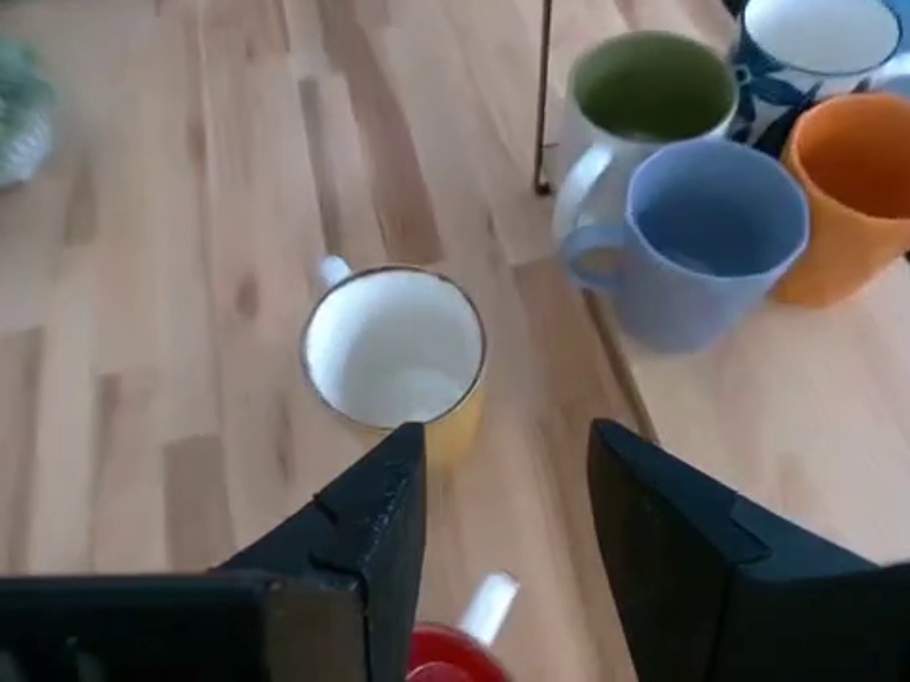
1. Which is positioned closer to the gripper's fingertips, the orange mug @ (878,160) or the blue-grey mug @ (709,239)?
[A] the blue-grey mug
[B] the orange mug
A
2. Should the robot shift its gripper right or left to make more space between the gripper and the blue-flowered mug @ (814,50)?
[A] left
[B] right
A
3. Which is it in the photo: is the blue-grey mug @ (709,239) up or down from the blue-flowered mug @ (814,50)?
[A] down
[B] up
A
